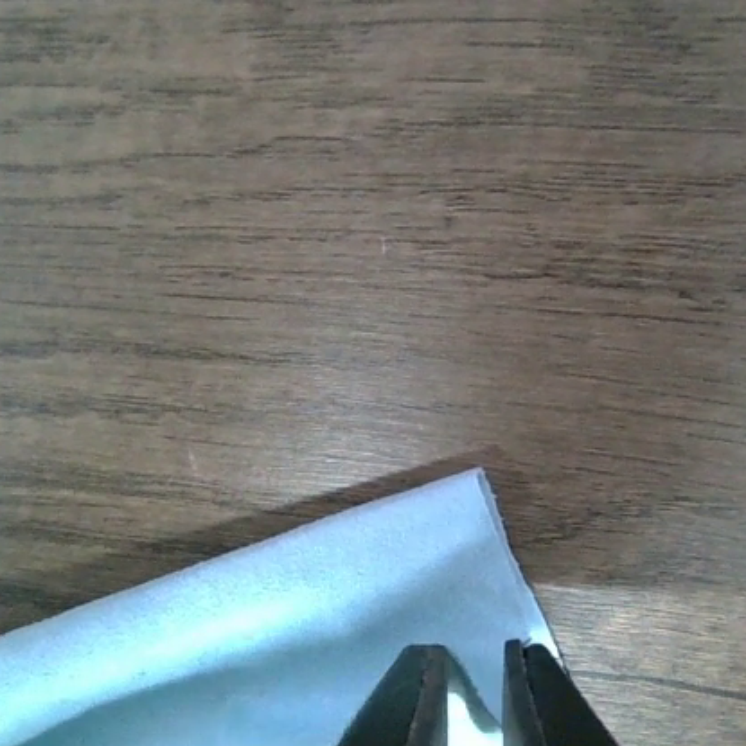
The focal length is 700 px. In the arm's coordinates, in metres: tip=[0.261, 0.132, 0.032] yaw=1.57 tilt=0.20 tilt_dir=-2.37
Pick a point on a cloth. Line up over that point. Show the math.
Cloth: at (148, 723)
Where the gripper would land: (486, 626)
Offset right in the image ≈ -0.059 m
Offset up in the image ≈ -0.023 m
Image right, in the arm's axes = (cos(yaw), sin(yaw)) = (cos(1.57), sin(1.57)) = (0.001, 1.000)
Image up, in the arm's axes = (-sin(yaw), cos(yaw)) = (-1.000, 0.001)
Move = offset right × image right + offset up × image up = -0.059 × (0.001, 1.000) + (-0.023) × (-1.000, 0.001) = (0.023, -0.059) m
Goal = tip + move = (0.261, 0.132) + (0.023, -0.059) = (0.284, 0.073) m
Distance to move = √(0.023² + (-0.059)²) = 0.063 m
Already lined up (within 0.02 m)? 0.063 ≥ 0.02, so no
